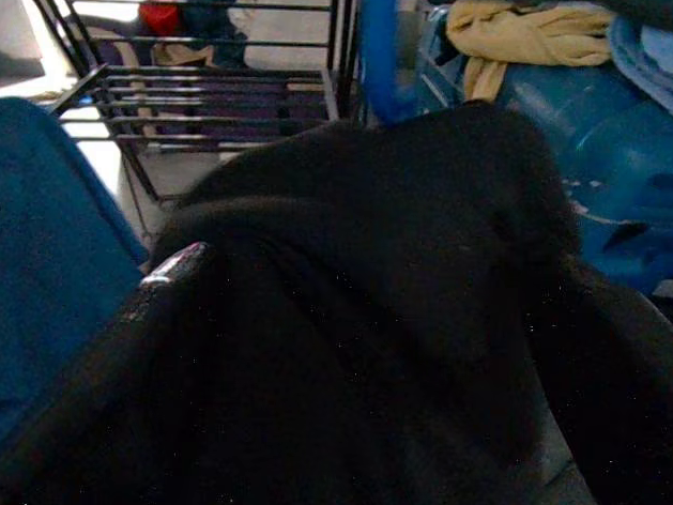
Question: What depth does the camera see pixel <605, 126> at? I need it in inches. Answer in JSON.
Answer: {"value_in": 16.4}

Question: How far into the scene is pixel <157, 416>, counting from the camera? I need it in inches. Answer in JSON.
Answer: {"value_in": 2.6}

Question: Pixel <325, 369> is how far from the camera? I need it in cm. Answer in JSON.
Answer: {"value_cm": 9.6}

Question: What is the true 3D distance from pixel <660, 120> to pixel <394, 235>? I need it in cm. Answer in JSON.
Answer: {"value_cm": 42.6}

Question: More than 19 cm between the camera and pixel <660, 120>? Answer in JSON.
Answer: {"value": true}

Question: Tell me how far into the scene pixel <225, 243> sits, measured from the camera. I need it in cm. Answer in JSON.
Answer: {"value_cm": 9.8}

